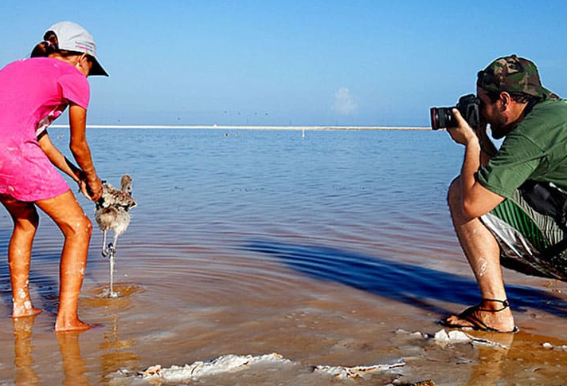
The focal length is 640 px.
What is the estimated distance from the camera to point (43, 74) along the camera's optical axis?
4269 millimetres

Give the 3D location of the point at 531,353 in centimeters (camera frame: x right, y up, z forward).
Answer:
(153, -99, 393)

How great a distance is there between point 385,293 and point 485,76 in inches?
83.6

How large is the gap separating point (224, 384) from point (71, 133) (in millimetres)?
1992

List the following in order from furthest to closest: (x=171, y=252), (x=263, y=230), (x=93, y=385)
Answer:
(x=263, y=230) → (x=171, y=252) → (x=93, y=385)

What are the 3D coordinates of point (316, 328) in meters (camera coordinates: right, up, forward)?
(0.23, -0.95, 4.48)

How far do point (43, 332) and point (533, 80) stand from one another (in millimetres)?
3670

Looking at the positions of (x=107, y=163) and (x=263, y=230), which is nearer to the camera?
(x=263, y=230)

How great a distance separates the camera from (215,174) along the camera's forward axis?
1783 cm

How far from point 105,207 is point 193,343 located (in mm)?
1892

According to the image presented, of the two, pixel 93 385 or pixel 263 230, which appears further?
pixel 263 230

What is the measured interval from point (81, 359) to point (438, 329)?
2.37m

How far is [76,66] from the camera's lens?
4.53 m

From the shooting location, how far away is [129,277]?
19.9 ft

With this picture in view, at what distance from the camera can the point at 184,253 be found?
7.14 m

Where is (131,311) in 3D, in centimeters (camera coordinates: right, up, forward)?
(-116, -91, 493)

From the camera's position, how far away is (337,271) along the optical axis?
635 cm

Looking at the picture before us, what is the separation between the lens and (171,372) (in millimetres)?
3526

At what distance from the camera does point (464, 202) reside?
13.4 ft

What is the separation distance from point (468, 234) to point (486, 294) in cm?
43

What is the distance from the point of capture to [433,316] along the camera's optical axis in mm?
4817

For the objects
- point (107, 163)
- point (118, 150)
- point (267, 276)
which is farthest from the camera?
point (118, 150)
